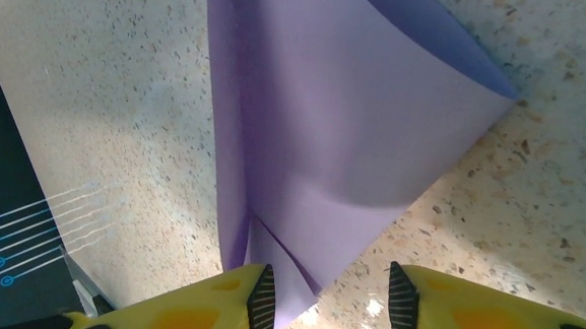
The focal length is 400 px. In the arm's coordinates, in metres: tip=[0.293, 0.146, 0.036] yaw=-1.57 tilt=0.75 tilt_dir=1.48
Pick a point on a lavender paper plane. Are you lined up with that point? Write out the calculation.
Lavender paper plane: at (325, 112)
Spot straight below the gripper: (403, 226)
Gap right in the image: about -0.027 m
Gap up in the image: about 0.028 m
Image right, in the arm's axes = (cos(yaw), sin(yaw)) = (cos(-1.57), sin(-1.57)) = (0.001, -1.000)
Image up, in the arm's axes = (-sin(yaw), cos(yaw)) = (1.000, 0.001)
Move = gap right * image right + gap up * image up = -0.027 * (0.001, -1.000) + 0.028 * (1.000, 0.001) = (0.028, 0.027) m
Goal = tip + move = (0.293, 0.146) + (0.028, 0.027) = (0.321, 0.173) m
Length of the move = sqrt(0.028^2 + 0.027^2) = 0.039 m
Lined up (within 0.02 m)? 0.039 >= 0.02, so no
